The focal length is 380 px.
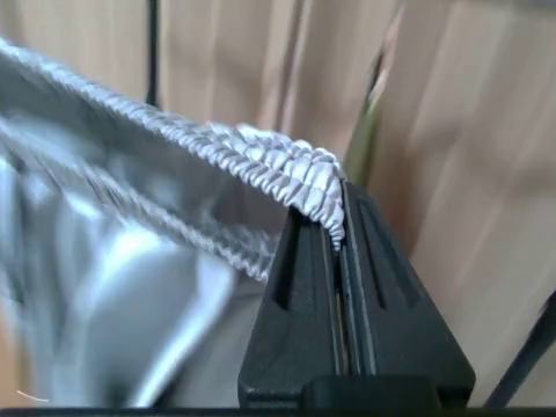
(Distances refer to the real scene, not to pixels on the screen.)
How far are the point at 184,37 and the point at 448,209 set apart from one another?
2.022 ft

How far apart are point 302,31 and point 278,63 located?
0.075m

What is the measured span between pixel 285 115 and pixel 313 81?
92 millimetres

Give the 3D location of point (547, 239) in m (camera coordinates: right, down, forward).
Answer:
(0.472, 0.054, 0.626)

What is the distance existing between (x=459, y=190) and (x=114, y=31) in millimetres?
791

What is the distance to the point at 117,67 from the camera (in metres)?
0.888

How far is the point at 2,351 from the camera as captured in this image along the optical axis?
3.530 ft

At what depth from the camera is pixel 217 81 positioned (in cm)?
78.6

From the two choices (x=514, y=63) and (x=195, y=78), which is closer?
(x=514, y=63)

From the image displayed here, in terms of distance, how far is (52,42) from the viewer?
0.952 metres

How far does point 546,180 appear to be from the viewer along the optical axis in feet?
1.910

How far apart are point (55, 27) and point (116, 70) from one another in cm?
19.1

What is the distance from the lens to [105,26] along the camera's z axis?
0.845 metres

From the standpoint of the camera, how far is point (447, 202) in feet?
2.200

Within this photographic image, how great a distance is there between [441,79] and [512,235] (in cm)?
30.6

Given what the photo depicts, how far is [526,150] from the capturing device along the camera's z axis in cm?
57.3

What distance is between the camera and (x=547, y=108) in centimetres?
53.5

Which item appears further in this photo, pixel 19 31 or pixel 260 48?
pixel 19 31

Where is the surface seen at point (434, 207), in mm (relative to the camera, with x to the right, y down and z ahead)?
(293, -1, 686)

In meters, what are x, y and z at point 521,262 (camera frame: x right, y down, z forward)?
(0.450, 0.100, 0.663)
